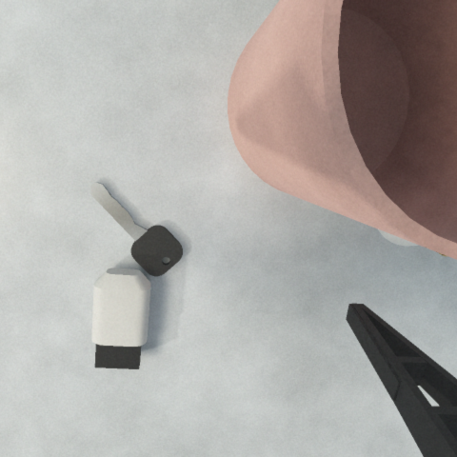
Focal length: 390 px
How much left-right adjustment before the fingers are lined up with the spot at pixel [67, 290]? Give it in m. 0.053 metres left.
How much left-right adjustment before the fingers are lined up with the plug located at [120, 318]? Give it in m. 0.025 metres left.
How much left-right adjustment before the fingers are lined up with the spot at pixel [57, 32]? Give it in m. 0.049 metres left.
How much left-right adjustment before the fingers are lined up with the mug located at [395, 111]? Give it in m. 0.101 metres right.
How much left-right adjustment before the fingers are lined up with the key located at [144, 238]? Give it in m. 0.015 metres left.
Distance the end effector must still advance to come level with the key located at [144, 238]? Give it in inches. 3.1 inches from the fingertips.
